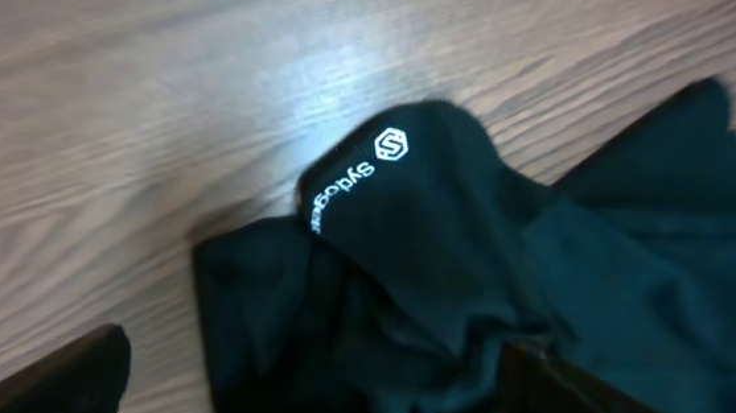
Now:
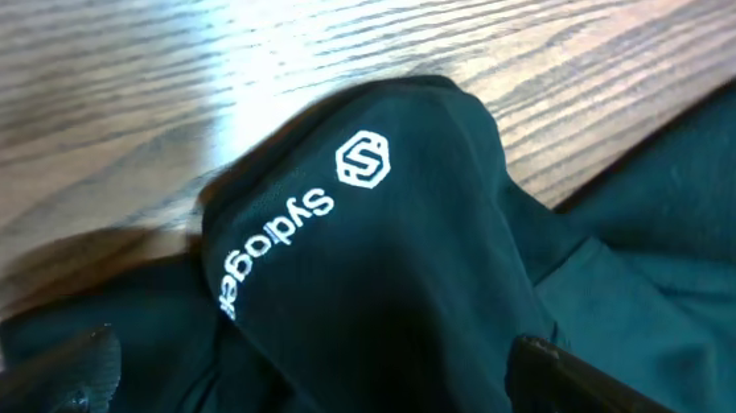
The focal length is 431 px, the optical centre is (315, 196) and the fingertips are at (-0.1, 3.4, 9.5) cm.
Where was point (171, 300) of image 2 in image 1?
[283, 234]
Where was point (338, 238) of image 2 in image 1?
[378, 189]
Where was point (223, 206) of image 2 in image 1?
[312, 180]
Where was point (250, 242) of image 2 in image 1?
[327, 189]
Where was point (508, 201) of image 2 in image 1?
[501, 178]
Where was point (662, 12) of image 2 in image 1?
[612, 43]
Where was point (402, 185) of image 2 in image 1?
[415, 160]
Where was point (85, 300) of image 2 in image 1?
[237, 238]
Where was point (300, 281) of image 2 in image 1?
[357, 210]
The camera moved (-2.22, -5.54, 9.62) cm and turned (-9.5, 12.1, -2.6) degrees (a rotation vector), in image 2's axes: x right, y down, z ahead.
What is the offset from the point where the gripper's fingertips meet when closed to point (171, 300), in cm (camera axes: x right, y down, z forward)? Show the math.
In image 1: (283, 234)
Lens distortion: small
Without the rotation = (283, 234) rotated by (9.5, -12.1, 2.6) degrees = (188, 159)
Shift in y = 159 - 300 = -141 px
Pixels from centre = 159 - 196 = -37 px
Depth = (focal length × move down - pixels from centre × move ahead) / shift = (431 × (-5.54) - (-37) × 9.62) / (-141) = (-2387.74 - (-355.94)) / (-141) = -2031.8 / (-141) = 14.4 cm
Right of the camera = (x - centre x) × depth / focal length = (171 - 315) × 14.4 / 431 = -4.8 cm
Down from the camera = (y - centre y) × depth / focal length = (300 - 196) × 14.4 / 431 = 3.5 cm
Offset = (right, down, depth) - fingertips = (-4.8, 3.5, 14.4) - (-0.1, 3.4, 9.5) = (-4.7, 0.1, 4.9) cm
If I closed now, would that point be between the fingertips? no
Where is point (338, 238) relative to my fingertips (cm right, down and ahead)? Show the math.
In image 1: (378, 189)
Lens distortion: small
Without the rotation = (378, 189) rotated by (9.5, -12.1, 2.6) degrees = (288, 118)
Shift in y = 118 - 238 = -120 px
Pixels from centre = 118 - 196 = -78 px
Depth = (focal length × move down - pixels from centre × move ahead) / shift = (431 × (-5.54) - (-78) × 9.62) / (-120) = (-2387.74 - (-750.36)) / (-120) = -1637.38 / (-120) = 13.6 cm
Right of the camera = (x - centre x) × depth / focal length = (338 - 315) × 13.6 / 431 = 0.7 cm
Down from the camera = (y - centre y) × depth / focal length = (238 - 196) × 13.6 / 431 = 1.3 cm
Offset = (right, down, depth) - fingertips = (0.7, 1.3, 13.6) - (-0.1, 3.4, 9.5) = (0.8, -2.1, 4.1) cm
If I closed now, would that point be between the fingertips? no
